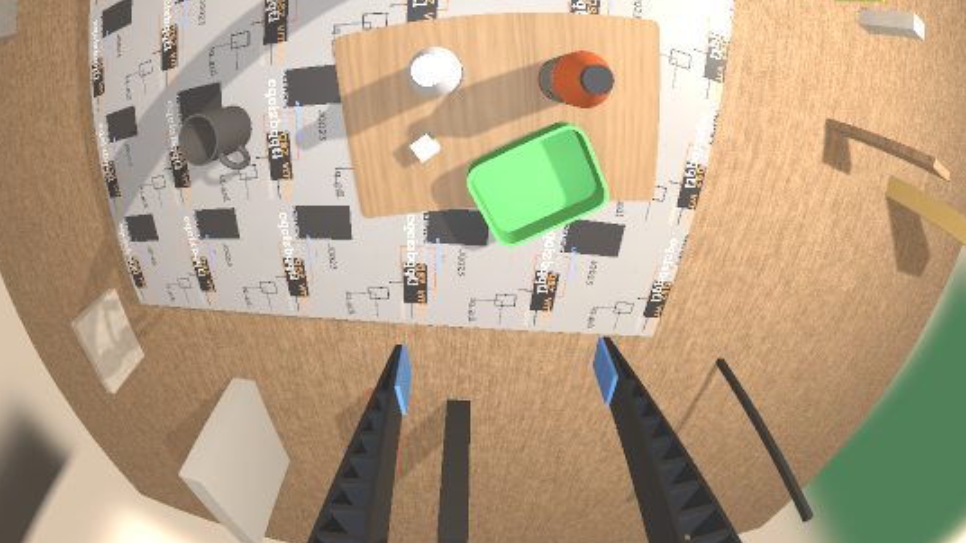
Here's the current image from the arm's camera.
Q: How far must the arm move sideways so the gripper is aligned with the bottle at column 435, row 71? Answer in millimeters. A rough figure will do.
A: 42 mm left, more or less.
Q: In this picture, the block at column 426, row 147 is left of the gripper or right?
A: Hmm, left.
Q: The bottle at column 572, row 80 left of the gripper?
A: no
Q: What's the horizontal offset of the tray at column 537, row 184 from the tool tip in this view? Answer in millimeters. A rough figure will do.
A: Looks like 84 mm right.
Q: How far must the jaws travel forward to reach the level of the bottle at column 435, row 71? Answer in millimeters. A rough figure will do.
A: The bottle at column 435, row 71 is 258 mm ahead.
